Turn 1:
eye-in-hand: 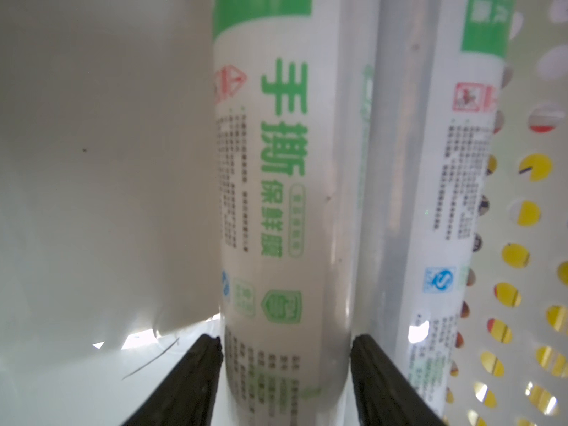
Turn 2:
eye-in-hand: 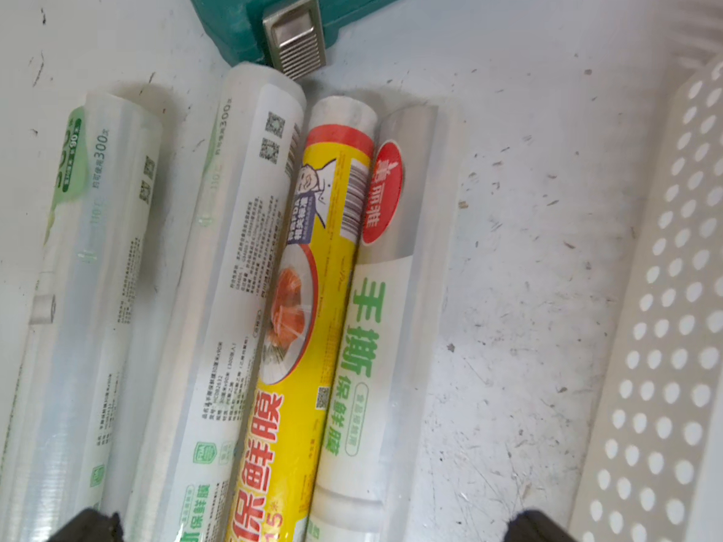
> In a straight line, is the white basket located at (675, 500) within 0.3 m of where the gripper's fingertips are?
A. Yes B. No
A
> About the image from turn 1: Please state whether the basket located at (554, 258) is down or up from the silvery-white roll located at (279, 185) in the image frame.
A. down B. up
A
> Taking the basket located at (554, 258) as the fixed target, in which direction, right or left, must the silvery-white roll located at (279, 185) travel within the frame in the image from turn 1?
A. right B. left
A
